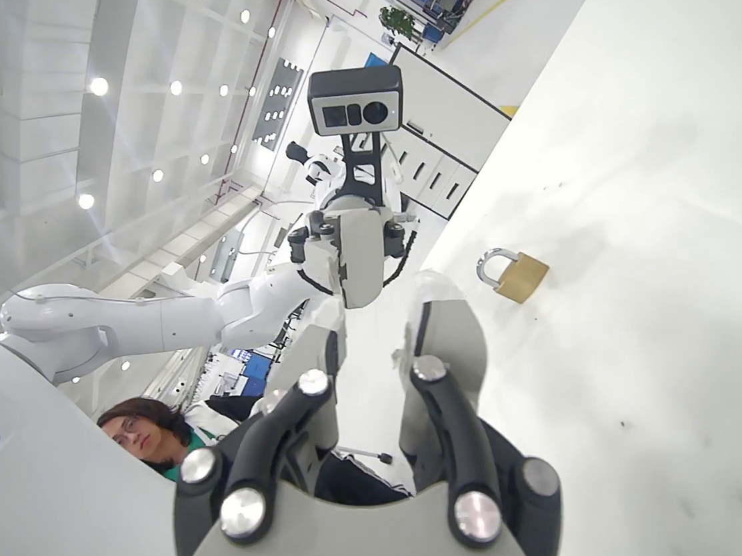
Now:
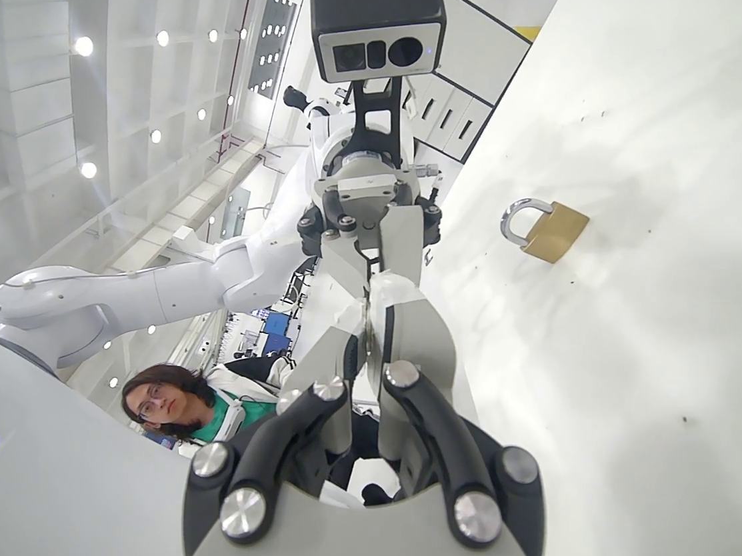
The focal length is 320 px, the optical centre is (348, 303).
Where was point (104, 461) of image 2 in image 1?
[95, 472]
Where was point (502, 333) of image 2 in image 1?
hidden
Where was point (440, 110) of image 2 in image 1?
[430, 172]
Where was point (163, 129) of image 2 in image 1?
[166, 169]
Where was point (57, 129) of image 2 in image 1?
[60, 160]
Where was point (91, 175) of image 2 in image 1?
[87, 206]
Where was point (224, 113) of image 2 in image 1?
[226, 160]
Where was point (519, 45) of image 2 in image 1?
[500, 120]
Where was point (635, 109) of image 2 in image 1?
[585, 181]
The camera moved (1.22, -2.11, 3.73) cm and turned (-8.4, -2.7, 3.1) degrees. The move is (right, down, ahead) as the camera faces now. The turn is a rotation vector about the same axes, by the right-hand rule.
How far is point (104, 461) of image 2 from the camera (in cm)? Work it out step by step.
Match in image 1: (95, 472)
Lens distortion: too large to triangulate
Depth by eye: about 31.7 cm
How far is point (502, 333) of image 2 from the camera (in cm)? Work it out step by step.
Match in image 1: hidden, so can't triangulate
Depth by eye: about 30.6 cm
